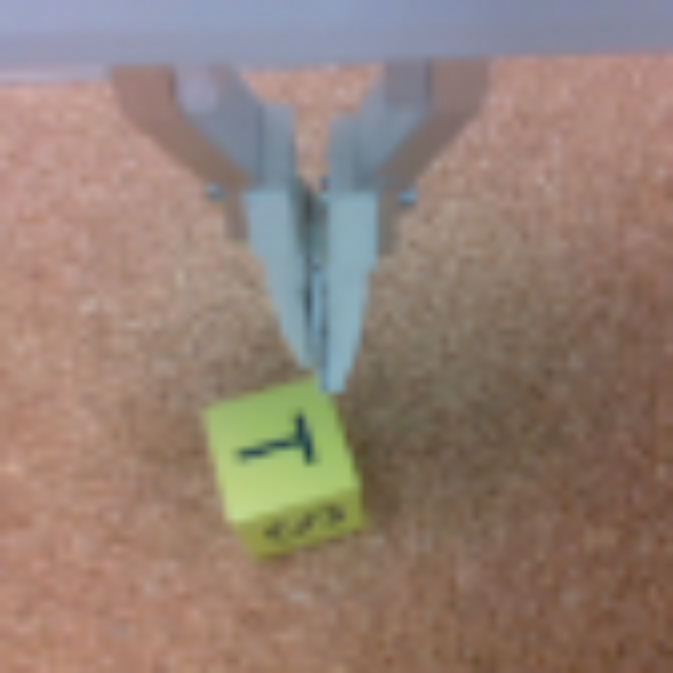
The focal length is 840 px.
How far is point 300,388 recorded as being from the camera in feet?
0.745

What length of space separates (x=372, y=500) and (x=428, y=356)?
0.166 feet

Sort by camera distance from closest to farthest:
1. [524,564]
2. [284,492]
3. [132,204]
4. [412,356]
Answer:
[284,492] < [524,564] < [412,356] < [132,204]

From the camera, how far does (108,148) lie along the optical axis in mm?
314

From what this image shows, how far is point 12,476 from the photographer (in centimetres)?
25.5

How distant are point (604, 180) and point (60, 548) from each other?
8.45 inches

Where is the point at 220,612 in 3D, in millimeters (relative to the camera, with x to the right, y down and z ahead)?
(-34, 76, 235)

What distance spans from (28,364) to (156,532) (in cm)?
7.3

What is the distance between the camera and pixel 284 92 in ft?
1.058

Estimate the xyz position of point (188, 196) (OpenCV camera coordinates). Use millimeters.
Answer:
(-56, -51, 302)

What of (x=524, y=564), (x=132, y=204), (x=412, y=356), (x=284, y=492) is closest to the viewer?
(x=284, y=492)

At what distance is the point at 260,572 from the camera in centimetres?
23.9

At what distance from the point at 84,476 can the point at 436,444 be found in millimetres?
106

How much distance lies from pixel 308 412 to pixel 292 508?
0.025 meters

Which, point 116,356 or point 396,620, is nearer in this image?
point 396,620

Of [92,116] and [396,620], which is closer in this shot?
[396,620]

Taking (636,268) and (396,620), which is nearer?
(396,620)

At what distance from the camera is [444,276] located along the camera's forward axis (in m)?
0.282

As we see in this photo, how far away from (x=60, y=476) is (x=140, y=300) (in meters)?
0.064

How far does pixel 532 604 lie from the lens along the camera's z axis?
0.232 meters

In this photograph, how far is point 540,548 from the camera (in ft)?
0.784

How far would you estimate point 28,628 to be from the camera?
0.235 m

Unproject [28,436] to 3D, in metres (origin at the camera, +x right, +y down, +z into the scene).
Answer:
(-0.097, 0.031, 0.261)
